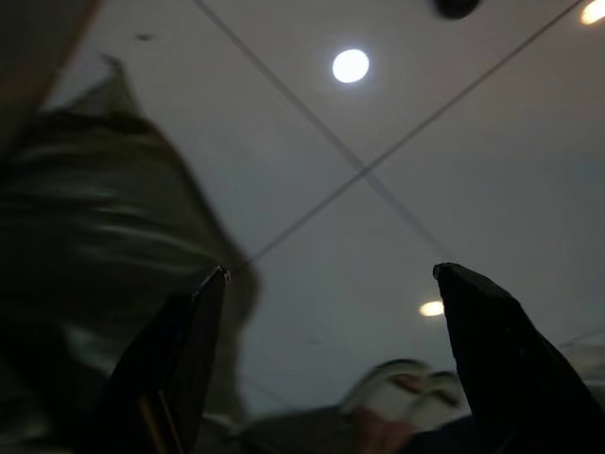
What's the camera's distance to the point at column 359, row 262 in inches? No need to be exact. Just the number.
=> 30
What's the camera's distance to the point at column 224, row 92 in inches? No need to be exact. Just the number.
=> 22
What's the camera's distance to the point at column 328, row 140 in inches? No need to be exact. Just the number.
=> 24
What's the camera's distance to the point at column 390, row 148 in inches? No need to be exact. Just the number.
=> 24
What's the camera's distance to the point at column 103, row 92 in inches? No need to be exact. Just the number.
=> 22
